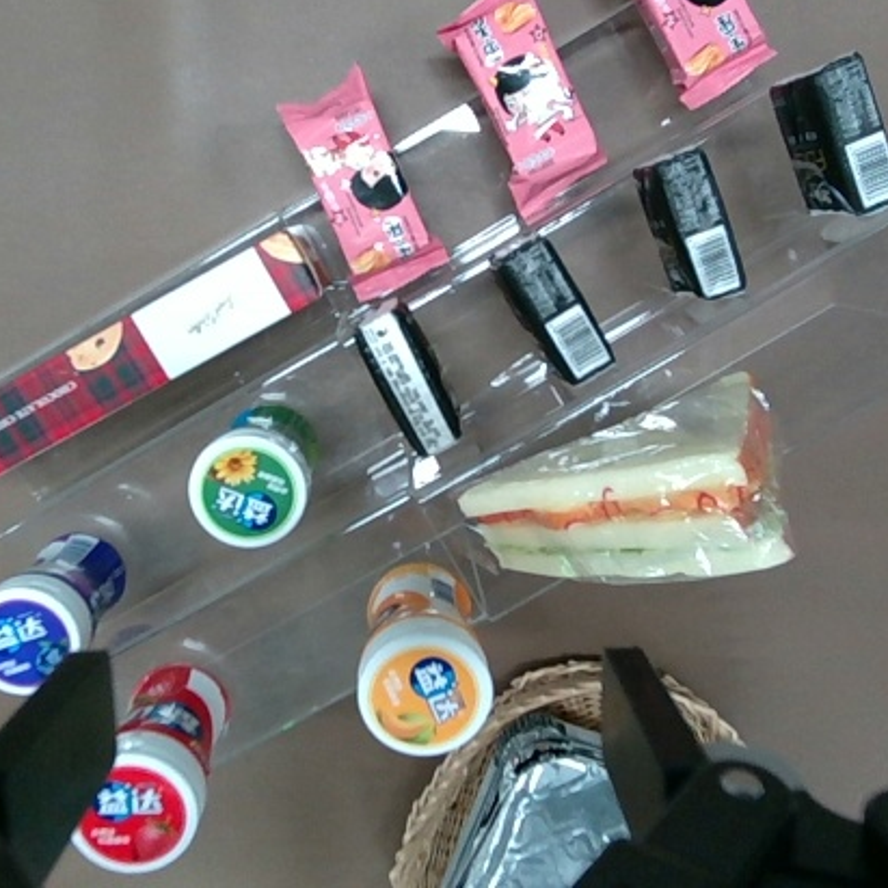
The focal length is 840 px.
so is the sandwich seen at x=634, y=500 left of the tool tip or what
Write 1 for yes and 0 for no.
0
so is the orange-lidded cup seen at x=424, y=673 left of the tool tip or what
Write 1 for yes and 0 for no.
0
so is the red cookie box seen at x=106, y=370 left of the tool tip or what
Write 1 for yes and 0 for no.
1
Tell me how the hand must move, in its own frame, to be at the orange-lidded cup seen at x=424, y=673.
11 mm right, 91 mm down, 169 mm forward
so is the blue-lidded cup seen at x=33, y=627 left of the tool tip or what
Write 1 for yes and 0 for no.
1
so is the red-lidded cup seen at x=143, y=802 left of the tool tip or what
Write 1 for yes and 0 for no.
1
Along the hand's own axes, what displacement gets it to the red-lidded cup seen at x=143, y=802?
103 mm left, 146 mm down, 165 mm forward
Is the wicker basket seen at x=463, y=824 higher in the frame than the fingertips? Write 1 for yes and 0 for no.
0
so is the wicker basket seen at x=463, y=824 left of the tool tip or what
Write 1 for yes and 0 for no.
0
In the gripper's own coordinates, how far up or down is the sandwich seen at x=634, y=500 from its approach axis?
21 mm down
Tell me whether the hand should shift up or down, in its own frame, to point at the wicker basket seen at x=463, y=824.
down
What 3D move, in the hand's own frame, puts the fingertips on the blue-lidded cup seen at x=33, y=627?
173 mm left, 98 mm down, 224 mm forward
